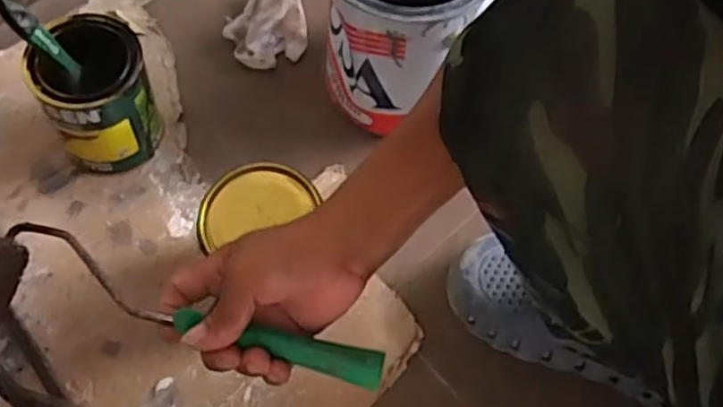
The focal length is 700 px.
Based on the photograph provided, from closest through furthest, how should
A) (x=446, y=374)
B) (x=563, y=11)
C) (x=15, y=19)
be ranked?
(x=563, y=11) < (x=15, y=19) < (x=446, y=374)

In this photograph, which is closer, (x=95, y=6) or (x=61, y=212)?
(x=61, y=212)

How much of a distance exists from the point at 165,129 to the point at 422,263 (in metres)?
0.30

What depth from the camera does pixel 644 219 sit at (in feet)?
0.93

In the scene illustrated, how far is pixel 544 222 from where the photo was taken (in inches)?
12.19

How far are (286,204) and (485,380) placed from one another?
25.6 cm

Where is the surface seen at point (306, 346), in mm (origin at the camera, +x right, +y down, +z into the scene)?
(-35, 91, 448)

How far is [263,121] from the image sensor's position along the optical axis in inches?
28.87

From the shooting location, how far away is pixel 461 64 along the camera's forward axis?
0.31m

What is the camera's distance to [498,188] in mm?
313

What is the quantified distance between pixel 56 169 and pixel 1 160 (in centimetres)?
6.5

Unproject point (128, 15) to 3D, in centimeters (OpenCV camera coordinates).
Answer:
(-28.0, -22.6, 82.3)

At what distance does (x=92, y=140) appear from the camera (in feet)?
2.21

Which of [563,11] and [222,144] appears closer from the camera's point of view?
[563,11]

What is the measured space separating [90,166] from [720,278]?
610 mm

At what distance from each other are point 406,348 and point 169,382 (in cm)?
22.1

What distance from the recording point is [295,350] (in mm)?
446

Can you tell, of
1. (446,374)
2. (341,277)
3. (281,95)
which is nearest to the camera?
(341,277)

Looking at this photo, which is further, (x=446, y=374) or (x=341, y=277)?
(x=446, y=374)

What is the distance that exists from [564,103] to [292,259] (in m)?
0.21

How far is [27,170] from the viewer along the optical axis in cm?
72.0

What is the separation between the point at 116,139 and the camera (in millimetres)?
680

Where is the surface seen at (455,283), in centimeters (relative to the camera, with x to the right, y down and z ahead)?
(8.8, 7.4, 65.6)
